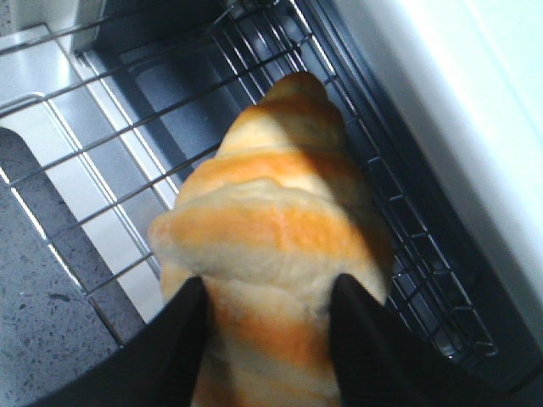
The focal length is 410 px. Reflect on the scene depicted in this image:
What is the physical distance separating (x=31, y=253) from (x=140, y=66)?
11.1 cm

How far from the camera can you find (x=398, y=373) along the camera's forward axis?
0.07 metres

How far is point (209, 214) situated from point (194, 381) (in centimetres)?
4.0

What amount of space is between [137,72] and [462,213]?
18.4cm

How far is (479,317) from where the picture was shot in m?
0.26

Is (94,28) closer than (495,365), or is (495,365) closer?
(94,28)

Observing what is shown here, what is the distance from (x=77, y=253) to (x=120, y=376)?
0.17 m

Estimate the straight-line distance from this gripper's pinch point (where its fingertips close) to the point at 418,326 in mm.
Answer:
198

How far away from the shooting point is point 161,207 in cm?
20.4

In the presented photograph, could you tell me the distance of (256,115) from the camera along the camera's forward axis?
0.13m

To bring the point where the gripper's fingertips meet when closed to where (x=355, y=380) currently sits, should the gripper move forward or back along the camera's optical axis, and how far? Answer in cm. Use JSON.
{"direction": "back", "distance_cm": 2.6}

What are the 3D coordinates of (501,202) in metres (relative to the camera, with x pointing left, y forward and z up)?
(-0.041, 0.076, -0.001)

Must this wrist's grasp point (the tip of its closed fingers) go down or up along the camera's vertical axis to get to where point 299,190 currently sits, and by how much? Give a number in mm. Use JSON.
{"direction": "up", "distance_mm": 33}

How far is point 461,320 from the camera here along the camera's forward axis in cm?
27.1

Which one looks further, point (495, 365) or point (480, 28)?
point (495, 365)

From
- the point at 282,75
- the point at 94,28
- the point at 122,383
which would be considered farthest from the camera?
the point at 282,75

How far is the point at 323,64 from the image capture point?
11.63 inches

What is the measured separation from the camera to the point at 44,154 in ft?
0.61

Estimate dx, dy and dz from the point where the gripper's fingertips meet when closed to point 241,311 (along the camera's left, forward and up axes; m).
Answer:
(0.009, -0.014, 0.003)

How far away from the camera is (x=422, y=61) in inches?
2.86

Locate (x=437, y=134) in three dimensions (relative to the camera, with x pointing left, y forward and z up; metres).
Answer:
(-0.031, 0.079, 0.011)

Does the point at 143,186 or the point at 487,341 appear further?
the point at 487,341

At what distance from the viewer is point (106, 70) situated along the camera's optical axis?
0.20 m

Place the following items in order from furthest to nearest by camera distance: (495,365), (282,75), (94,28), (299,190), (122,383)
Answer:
(282,75) → (495,365) → (94,28) → (299,190) → (122,383)

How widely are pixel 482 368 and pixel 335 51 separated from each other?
0.724 feet

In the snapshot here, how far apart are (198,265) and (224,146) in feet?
0.14

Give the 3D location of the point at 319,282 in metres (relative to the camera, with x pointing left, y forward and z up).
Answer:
(-0.011, 0.106, -0.022)
